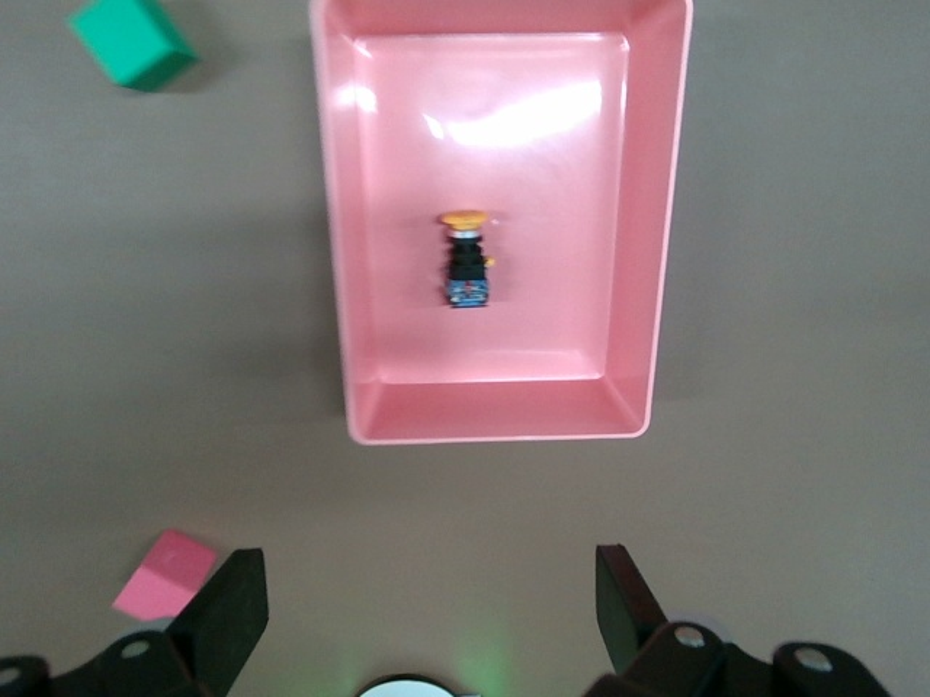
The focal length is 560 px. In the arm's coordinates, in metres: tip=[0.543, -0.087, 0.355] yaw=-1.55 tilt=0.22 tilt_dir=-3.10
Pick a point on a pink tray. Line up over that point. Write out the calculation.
Pink tray: at (531, 112)
Spot straight below the gripper: (449, 289)
Error right in the picture ≈ 0.071 m
Error up in the picture ≈ 0.142 m
Picture right, in the arm's axes = (cos(yaw), sin(yaw)) = (cos(-1.55), sin(-1.55)) = (0.021, -1.000)
Picture up, in the arm's axes = (-sin(yaw), cos(yaw)) = (1.000, 0.021)
Move = error right · picture right + error up · picture up = 0.071 · (0.021, -1.000) + 0.142 · (1.000, 0.021) = (0.143, -0.068) m
New position = tip + move = (0.543, -0.087) + (0.143, -0.068) = (0.686, -0.155) m
Length of the move = √(0.143² + (-0.068)²) = 0.158 m
Lined up to begin with (within 0.02 m)? 0.158 ≥ 0.02, so no
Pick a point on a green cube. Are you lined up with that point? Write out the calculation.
Green cube: at (131, 37)
Spot straight below the gripper: (449, 289)
Error right in the picture ≈ -0.218 m
Error up in the picture ≈ 0.192 m
Picture right, in the arm's axes = (cos(yaw), sin(yaw)) = (cos(-1.55), sin(-1.55)) = (0.021, -1.000)
Picture up, in the arm's axes = (-sin(yaw), cos(yaw)) = (1.000, 0.021)
Move = error right · picture right + error up · picture up = -0.218 · (0.021, -1.000) + 0.192 · (1.000, 0.021) = (0.187, 0.222) m
New position = tip + move = (0.543, -0.087) + (0.187, 0.222) = (0.730, 0.135) m
Length of the move = √(0.187² + 0.222²) = 0.290 m
Lined up (within 0.02 m)? 0.290 ≥ 0.02, so no
